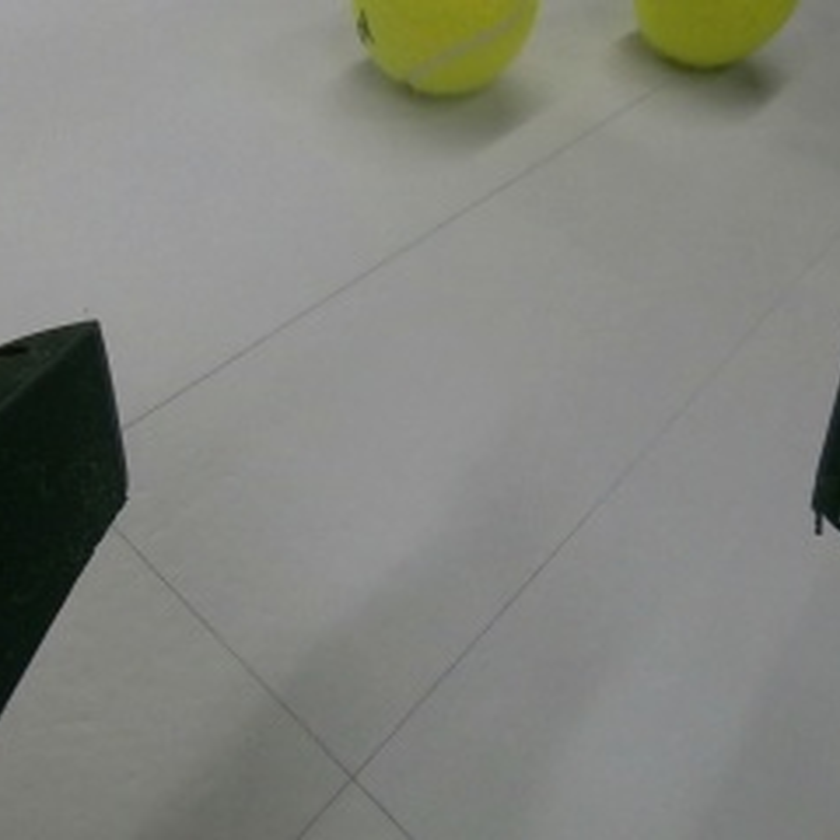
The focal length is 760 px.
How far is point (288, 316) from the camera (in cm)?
20.4
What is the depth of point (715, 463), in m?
0.19
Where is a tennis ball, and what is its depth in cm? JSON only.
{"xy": [442, 43], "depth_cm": 24.7}
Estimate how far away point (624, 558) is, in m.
0.17
